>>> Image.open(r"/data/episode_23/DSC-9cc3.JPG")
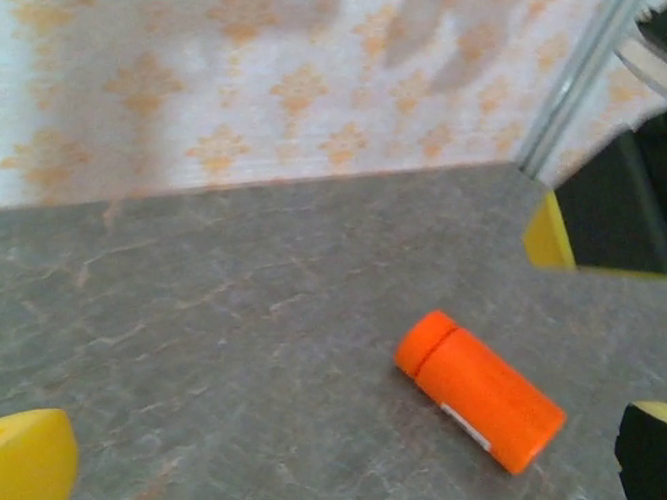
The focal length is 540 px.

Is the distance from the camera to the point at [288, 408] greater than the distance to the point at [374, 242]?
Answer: No
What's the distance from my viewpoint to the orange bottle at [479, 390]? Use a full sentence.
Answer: The orange bottle at [479, 390] is at a depth of 34.9 centimeters.
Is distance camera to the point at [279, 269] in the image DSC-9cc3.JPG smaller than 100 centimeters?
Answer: Yes
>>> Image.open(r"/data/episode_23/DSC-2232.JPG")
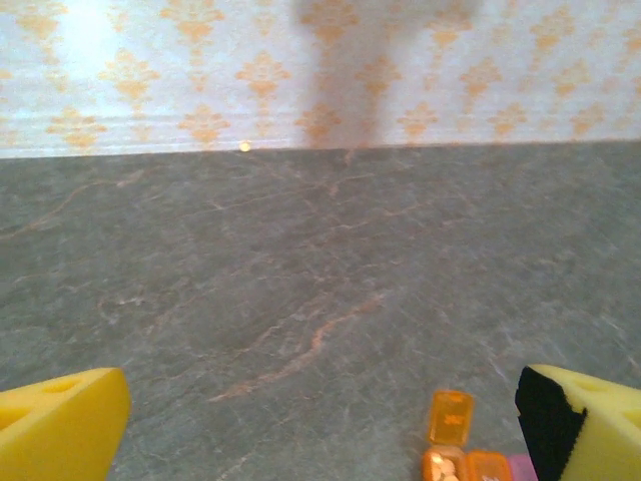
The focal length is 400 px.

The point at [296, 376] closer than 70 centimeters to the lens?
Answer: Yes
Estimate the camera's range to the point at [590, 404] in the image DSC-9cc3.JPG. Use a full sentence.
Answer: Along the camera's viewing axis, the point at [590, 404] in the image DSC-9cc3.JPG is 43.0 centimeters out.
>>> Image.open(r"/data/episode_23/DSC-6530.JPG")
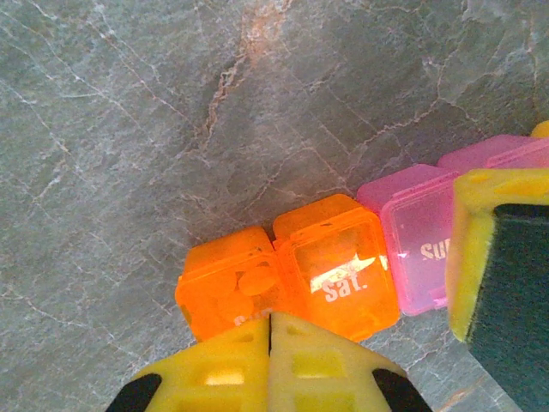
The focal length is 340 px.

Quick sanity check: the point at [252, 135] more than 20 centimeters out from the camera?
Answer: No
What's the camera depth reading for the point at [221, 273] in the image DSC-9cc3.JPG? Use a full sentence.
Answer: The point at [221, 273] in the image DSC-9cc3.JPG appears at a camera distance of 42.5 centimeters.
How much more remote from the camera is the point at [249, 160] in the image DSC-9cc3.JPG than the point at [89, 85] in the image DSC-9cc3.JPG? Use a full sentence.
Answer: Along the optical axis, the point at [249, 160] in the image DSC-9cc3.JPG is offset behind the point at [89, 85] in the image DSC-9cc3.JPG by 12.8 centimeters.
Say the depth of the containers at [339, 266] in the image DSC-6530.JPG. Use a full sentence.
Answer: The estimated depth of the containers at [339, 266] in the image DSC-6530.JPG from the camera is 9.3 centimeters.
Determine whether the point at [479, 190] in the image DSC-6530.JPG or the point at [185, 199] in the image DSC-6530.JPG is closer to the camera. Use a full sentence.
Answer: Of the point at [479, 190] in the image DSC-6530.JPG and the point at [185, 199] in the image DSC-6530.JPG, the lower depth value goes to the point at [479, 190] in the image DSC-6530.JPG.
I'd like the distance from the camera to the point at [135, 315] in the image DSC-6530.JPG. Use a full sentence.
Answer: The estimated depth of the point at [135, 315] in the image DSC-6530.JPG from the camera is 11.1 centimeters.
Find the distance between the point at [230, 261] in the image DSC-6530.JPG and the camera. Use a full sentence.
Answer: The camera is separated from the point at [230, 261] in the image DSC-6530.JPG by 8.9 centimeters.
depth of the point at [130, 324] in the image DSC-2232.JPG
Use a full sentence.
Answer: The z-distance from the camera to the point at [130, 324] in the image DSC-2232.JPG is 33.5 centimeters.
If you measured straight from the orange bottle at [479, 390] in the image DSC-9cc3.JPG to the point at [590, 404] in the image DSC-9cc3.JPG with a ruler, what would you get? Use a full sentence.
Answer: Between the orange bottle at [479, 390] in the image DSC-9cc3.JPG and the point at [590, 404] in the image DSC-9cc3.JPG, the distance is 14.2 centimeters.
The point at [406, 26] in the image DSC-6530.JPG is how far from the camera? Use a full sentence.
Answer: As far as I can tell, the point at [406, 26] in the image DSC-6530.JPG is 9.8 centimeters from the camera.
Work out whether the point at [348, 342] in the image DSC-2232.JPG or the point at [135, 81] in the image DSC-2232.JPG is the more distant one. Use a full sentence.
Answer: Of the point at [348, 342] in the image DSC-2232.JPG and the point at [135, 81] in the image DSC-2232.JPG, the one with the larger depth is the point at [135, 81] in the image DSC-2232.JPG.
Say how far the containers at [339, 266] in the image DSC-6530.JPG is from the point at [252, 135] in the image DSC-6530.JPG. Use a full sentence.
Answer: Measured point to point, the containers at [339, 266] in the image DSC-6530.JPG and the point at [252, 135] in the image DSC-6530.JPG are 4.5 centimeters apart.
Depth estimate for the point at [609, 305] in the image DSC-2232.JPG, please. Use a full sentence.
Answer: As far as I can tell, the point at [609, 305] in the image DSC-2232.JPG is 40.8 centimeters from the camera.
